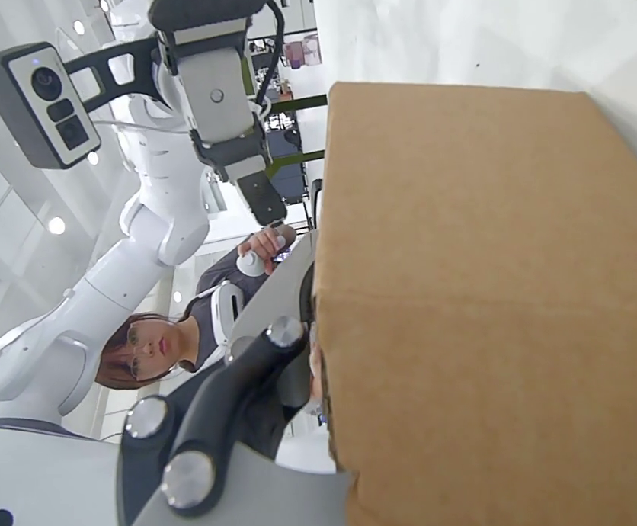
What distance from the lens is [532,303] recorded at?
0.203 feet

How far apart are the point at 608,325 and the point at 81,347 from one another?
62.3 centimetres

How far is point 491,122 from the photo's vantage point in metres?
0.094

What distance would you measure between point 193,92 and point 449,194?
7.43 inches

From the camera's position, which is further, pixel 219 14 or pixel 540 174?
pixel 219 14

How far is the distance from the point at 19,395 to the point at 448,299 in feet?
2.068

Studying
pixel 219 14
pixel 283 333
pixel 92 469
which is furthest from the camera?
pixel 92 469

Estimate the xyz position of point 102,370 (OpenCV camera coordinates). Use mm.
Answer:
(-464, 227, 811)

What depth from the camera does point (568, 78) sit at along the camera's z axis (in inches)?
3.99

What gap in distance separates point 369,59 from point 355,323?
0.975ft

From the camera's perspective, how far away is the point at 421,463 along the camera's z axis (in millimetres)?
60

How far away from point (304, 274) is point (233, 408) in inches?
1.66

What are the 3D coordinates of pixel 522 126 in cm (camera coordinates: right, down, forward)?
(5.5, -3.7, 9.1)

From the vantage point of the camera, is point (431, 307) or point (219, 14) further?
point (219, 14)

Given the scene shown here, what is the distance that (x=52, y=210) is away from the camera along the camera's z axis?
4.957 m

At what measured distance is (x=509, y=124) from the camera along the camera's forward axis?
0.092 meters

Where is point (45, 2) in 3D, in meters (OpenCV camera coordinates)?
(-4.014, -3.763, 4.867)

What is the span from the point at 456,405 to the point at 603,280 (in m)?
0.037

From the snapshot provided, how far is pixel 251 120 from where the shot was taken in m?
0.234

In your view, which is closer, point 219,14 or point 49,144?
point 219,14

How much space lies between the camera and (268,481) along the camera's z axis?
0.211 ft

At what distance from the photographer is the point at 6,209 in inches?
171.65

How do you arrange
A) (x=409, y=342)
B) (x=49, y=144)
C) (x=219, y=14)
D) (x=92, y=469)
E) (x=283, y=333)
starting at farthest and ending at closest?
1. (x=92, y=469)
2. (x=49, y=144)
3. (x=219, y=14)
4. (x=283, y=333)
5. (x=409, y=342)
